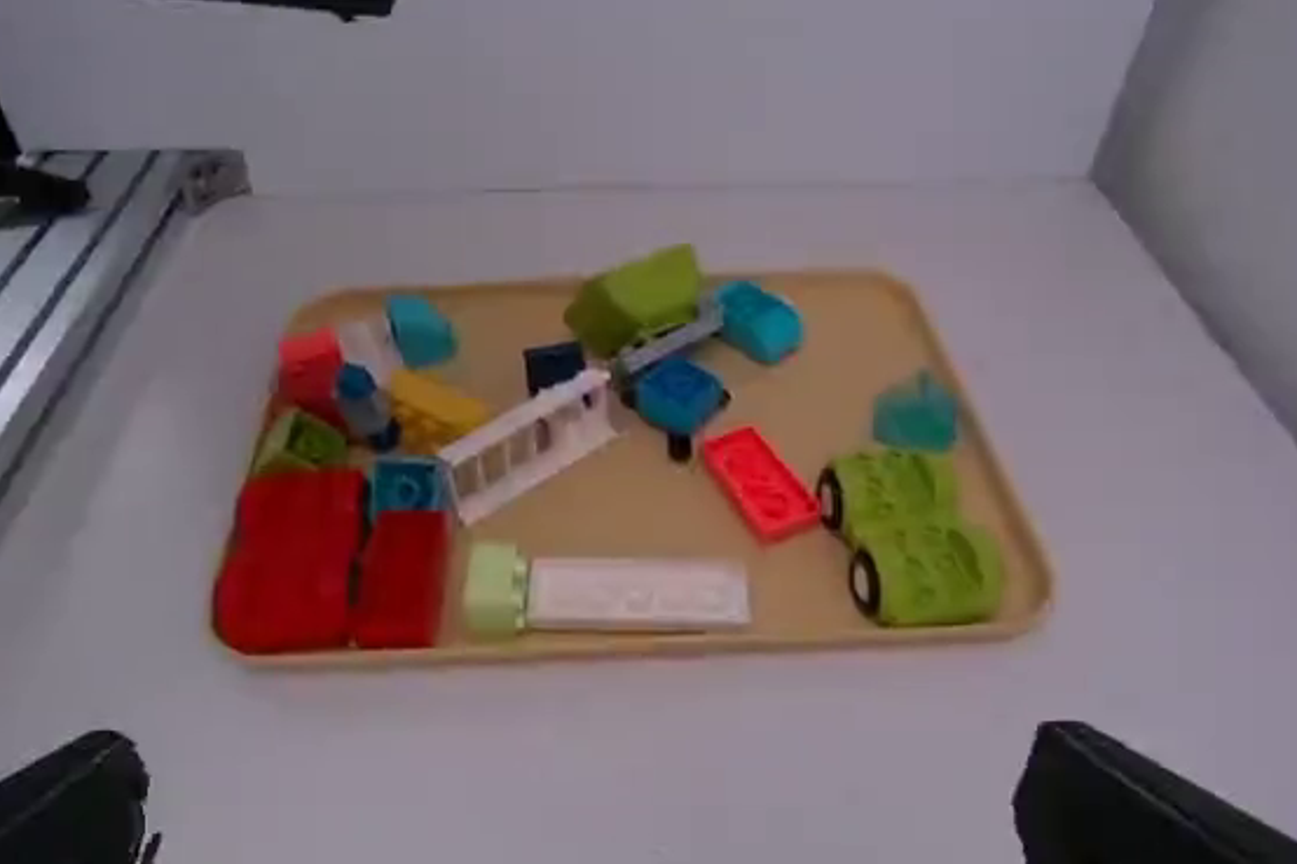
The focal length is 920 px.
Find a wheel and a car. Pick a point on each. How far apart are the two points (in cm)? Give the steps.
Wheel: at (862, 570), depth: about 40.6 cm
Car: at (935, 570), depth: about 39.9 cm
Offset across the image: about 3.0 cm
Depth offset = 40.6 - 39.9 = 0.7 cm
Total distance = sqrt(offset across the image^2 + depth offset^2) = sqrt(3.0^2 + 0.7^2) = 3.1 cm
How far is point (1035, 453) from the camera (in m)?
0.479
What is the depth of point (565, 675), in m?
0.390
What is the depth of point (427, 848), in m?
0.340
